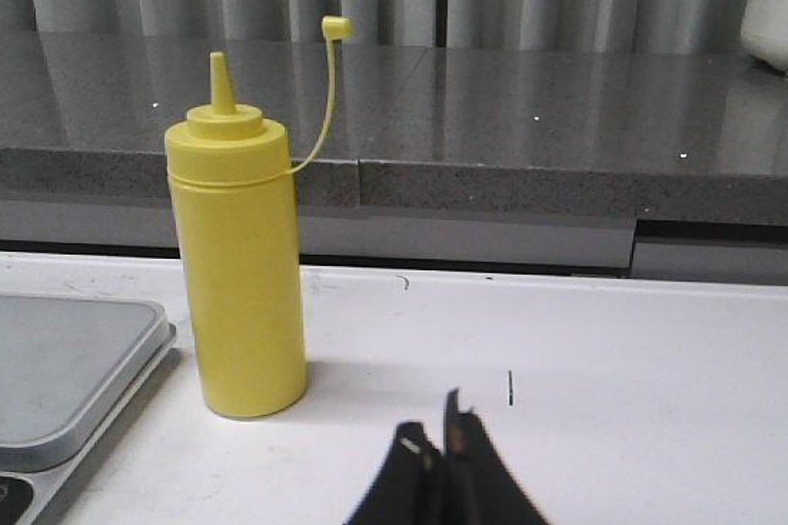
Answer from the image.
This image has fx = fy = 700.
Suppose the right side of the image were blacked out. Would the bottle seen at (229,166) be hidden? No.
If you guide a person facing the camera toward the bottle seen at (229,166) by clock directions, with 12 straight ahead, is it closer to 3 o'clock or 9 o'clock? 3 o'clock.
